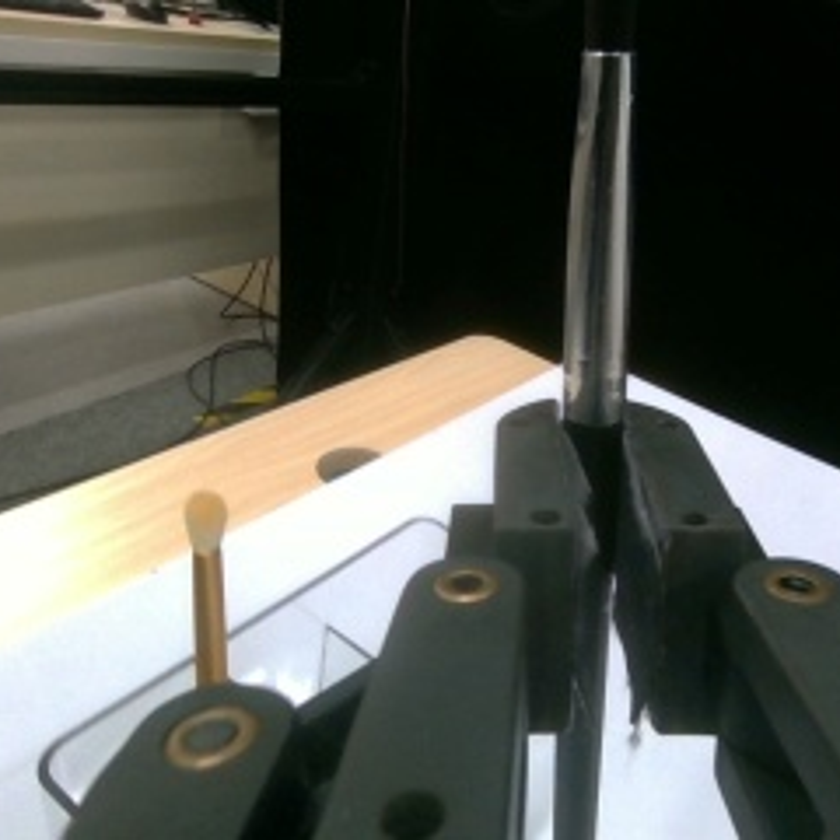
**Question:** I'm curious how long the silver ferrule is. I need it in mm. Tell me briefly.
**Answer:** The maximum extent of the silver ferrule is roughly 44 millimeters.

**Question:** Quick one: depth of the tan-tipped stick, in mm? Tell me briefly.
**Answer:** The tan-tipped stick sits 181 millimeters from the camera.

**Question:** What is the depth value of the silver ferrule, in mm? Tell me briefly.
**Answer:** In camera coordinates, the silver ferrule has a depth of 91 millimeters.

